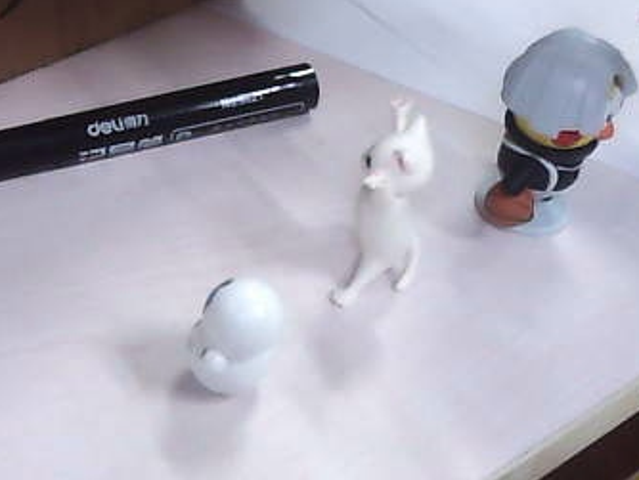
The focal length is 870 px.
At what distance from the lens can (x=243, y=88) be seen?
0.315 metres

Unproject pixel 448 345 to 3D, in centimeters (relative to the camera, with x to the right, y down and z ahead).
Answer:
(3.8, 3.1, 25.7)

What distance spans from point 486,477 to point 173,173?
0.474 feet

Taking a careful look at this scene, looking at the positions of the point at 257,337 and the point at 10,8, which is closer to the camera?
the point at 257,337

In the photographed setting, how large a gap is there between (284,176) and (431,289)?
0.068m

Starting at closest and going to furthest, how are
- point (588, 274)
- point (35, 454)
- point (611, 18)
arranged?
point (35, 454), point (588, 274), point (611, 18)

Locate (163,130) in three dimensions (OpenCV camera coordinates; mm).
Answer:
(-55, -38, 302)

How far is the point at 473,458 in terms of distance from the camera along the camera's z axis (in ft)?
0.754

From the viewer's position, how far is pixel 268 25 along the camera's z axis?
1.234 feet

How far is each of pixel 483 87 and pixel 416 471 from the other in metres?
0.189

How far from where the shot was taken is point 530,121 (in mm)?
266

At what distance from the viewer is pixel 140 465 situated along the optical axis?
0.704 ft

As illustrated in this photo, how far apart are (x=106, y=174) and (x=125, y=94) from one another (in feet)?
0.157

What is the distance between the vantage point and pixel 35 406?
0.223m

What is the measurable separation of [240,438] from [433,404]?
0.179 feet

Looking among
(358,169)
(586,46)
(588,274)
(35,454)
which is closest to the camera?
(35,454)

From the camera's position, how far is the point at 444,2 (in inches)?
16.14

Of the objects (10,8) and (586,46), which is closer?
(586,46)

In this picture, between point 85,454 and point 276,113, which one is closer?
point 85,454

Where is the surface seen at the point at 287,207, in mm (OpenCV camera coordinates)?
(-11, -11, 292)

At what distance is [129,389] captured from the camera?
23.1 cm

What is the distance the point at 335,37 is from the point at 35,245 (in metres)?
0.172

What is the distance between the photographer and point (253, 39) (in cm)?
36.7
